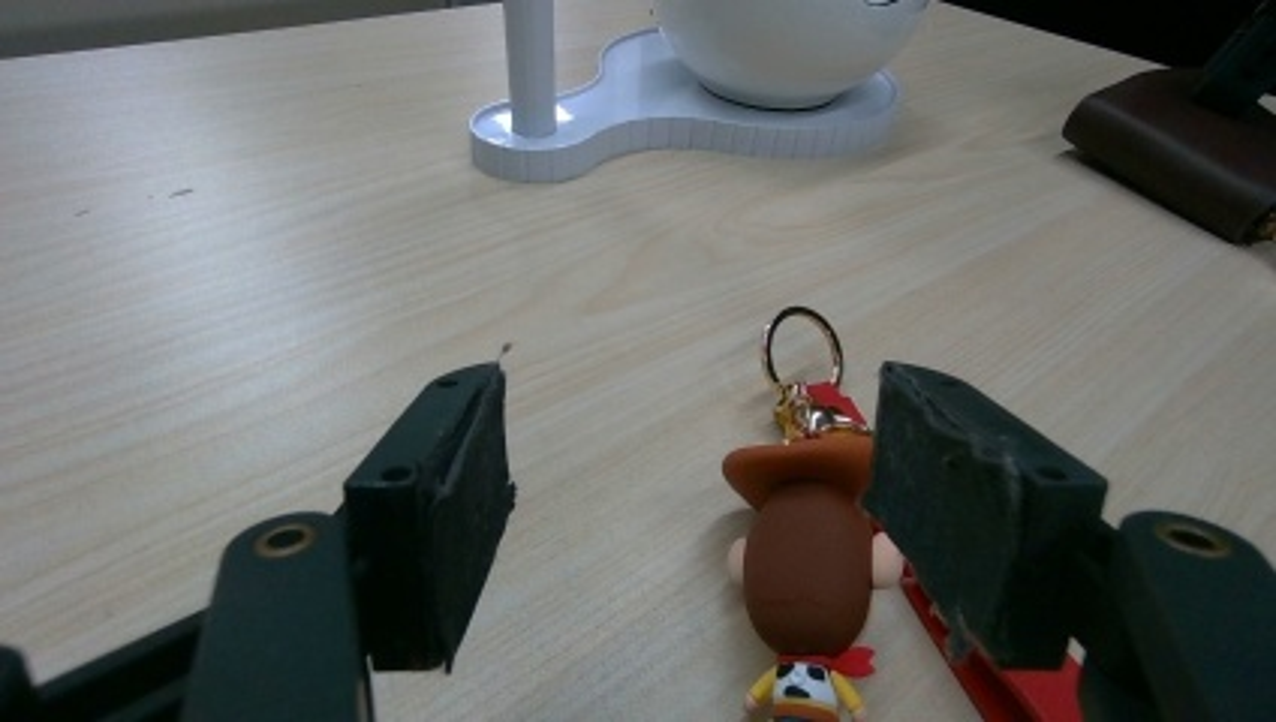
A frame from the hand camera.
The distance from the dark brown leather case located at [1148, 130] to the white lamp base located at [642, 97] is 0.24 m.
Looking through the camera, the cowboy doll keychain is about 0.12 m away.
